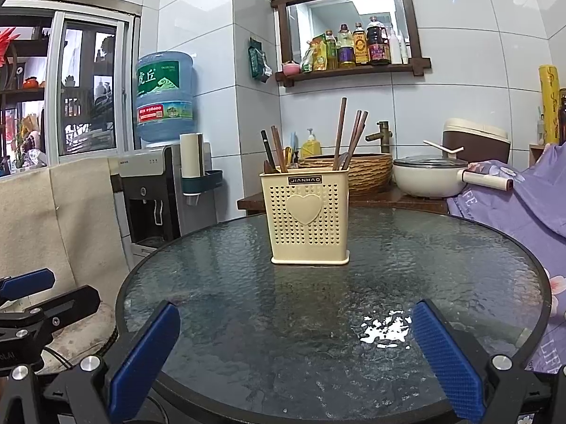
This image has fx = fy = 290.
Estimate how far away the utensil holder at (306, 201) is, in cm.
47.9
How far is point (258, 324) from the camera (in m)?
0.32
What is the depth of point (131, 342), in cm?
8.1
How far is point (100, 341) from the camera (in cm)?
44.5
